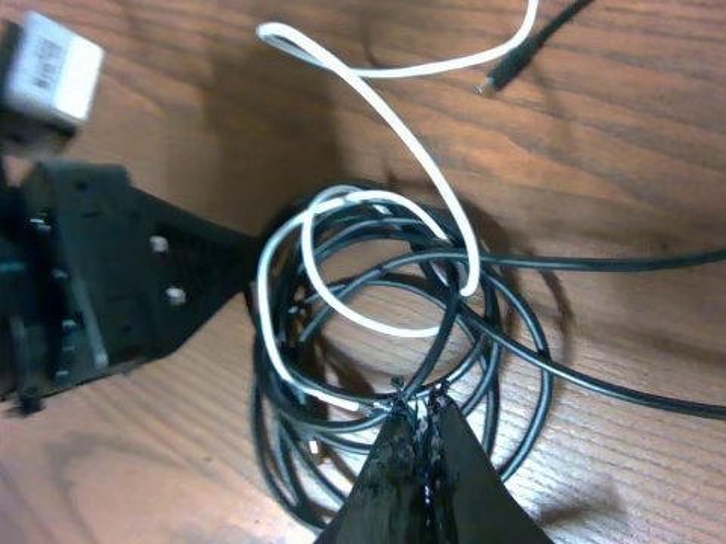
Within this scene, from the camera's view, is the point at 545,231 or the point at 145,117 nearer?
the point at 545,231

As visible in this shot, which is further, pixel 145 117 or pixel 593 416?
pixel 145 117

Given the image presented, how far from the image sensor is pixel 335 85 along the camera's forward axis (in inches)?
9.80

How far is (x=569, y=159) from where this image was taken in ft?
0.64

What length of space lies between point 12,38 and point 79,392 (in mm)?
200

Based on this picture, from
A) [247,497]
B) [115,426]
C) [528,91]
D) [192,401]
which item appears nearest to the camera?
[528,91]

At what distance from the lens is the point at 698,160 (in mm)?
174

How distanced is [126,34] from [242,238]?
7.26 inches

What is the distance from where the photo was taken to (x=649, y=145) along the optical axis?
182mm

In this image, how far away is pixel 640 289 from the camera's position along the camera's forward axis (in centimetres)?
17.8

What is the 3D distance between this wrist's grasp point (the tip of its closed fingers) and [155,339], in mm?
110

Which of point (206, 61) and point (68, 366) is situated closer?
point (68, 366)

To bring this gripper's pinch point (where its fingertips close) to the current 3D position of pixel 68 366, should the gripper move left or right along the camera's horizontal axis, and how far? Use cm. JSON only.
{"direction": "left", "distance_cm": 9.8}

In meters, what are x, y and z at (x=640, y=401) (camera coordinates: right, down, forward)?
(0.097, 0.045, 0.163)

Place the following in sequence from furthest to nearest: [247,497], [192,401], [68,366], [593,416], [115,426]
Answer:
[115,426] → [192,401] → [247,497] → [593,416] → [68,366]

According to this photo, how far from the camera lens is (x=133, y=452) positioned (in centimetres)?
27.7

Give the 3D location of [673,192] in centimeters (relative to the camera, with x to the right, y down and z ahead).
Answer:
(11.9, -3.0, 17.7)

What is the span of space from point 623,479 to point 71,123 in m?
0.24

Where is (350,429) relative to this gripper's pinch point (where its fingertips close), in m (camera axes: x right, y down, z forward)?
(-0.013, 0.031, 0.109)

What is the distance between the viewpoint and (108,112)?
0.32 metres

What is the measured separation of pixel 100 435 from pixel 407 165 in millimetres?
229

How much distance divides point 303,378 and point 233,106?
0.16 metres

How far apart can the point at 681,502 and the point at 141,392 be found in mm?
262

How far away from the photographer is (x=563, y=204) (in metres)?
0.19

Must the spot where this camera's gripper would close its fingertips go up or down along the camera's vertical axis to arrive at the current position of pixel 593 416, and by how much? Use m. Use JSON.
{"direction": "down", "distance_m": 0.021}

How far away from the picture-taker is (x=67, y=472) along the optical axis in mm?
297

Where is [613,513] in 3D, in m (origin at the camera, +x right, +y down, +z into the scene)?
(0.093, 0.090, 0.174)
